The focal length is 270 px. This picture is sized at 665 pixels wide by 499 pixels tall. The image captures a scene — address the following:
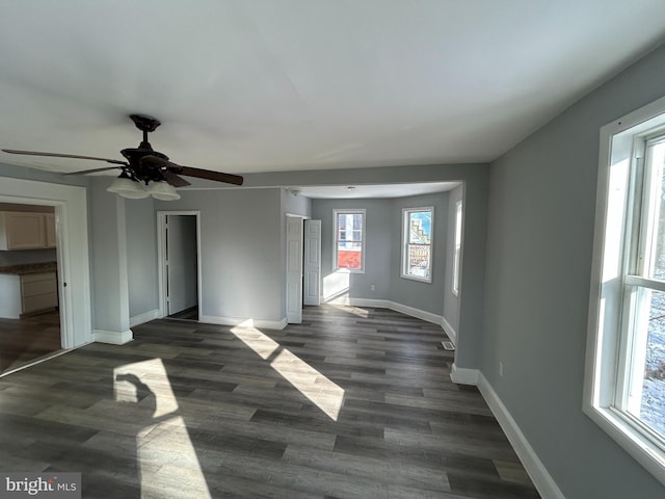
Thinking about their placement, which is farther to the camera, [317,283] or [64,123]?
[317,283]

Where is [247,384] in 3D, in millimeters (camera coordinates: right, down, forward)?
(-935, 1486, 3008)

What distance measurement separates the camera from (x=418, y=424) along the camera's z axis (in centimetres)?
242

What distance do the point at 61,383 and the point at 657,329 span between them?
484cm

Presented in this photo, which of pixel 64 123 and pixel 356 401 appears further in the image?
pixel 356 401

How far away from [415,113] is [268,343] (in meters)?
3.58

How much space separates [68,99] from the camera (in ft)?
5.43

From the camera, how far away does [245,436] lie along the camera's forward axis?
2.24 meters

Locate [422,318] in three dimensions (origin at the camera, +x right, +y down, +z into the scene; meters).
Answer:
(1.79, 1.38, 5.44)

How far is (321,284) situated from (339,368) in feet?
10.6

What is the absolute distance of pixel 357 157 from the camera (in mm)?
2963

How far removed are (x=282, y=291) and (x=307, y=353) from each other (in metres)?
1.21

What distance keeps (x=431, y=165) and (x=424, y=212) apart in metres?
2.42

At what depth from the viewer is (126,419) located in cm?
241

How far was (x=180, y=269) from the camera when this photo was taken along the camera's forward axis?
18.0 ft

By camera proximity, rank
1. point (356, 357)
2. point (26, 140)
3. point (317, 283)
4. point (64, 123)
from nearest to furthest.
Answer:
point (64, 123) < point (26, 140) < point (356, 357) < point (317, 283)

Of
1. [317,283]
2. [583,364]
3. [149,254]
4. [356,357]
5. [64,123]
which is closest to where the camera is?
[583,364]

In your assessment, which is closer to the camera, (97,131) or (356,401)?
(97,131)

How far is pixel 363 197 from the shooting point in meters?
5.92

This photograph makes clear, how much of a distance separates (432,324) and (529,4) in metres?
4.93

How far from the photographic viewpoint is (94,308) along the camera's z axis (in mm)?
4117

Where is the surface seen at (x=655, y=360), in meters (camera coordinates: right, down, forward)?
(1.44, 0.49, 1.21)

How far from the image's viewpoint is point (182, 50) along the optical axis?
1.20 m
